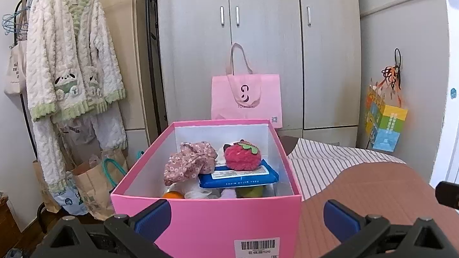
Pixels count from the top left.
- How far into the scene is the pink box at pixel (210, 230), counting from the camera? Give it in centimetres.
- 23.6 centimetres
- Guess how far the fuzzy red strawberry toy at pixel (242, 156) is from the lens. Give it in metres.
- 0.373 metres
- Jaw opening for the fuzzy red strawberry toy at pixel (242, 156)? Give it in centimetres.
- 5.8 centimetres
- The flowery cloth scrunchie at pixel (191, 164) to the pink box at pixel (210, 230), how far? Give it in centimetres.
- 11.6 centimetres
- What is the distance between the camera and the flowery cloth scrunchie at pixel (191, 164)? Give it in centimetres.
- 32.6 centimetres
